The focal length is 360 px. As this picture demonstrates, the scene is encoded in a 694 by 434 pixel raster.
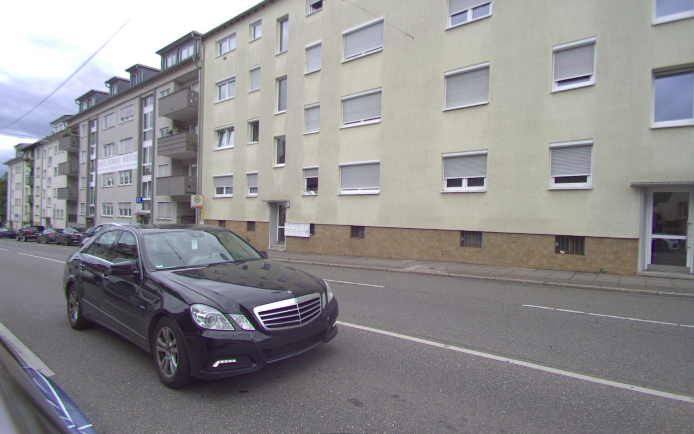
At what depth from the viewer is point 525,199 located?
1140cm

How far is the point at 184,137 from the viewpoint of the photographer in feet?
76.5

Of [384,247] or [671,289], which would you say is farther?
[384,247]

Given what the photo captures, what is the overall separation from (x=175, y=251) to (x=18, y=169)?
247 feet

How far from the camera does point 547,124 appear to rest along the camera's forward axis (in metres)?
11.0

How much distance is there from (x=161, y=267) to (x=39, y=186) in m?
59.3

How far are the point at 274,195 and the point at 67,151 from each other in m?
36.0

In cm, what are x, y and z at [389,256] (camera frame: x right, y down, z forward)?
(191, 159, 1452)

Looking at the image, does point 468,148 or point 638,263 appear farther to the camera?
point 468,148

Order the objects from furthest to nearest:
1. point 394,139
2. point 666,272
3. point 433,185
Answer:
point 394,139 → point 433,185 → point 666,272

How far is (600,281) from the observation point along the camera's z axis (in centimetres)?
882

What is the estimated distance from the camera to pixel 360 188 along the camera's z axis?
1560cm

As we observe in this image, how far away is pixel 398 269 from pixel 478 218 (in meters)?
3.24

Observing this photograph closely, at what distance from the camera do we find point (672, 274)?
9125 millimetres

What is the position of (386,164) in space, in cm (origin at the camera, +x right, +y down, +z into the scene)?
(184, -202, 1463)

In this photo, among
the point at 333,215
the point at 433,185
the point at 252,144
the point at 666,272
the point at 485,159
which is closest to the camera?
the point at 666,272

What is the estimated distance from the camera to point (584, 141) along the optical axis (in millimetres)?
10450

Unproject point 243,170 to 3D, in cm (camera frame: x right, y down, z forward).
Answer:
(-561, -253, 2070)

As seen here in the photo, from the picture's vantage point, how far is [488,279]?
986cm

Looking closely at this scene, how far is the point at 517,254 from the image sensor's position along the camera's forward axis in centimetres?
1156

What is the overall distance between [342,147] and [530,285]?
971 cm

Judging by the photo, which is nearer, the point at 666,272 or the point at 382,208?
the point at 666,272

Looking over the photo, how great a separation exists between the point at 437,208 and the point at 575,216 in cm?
427
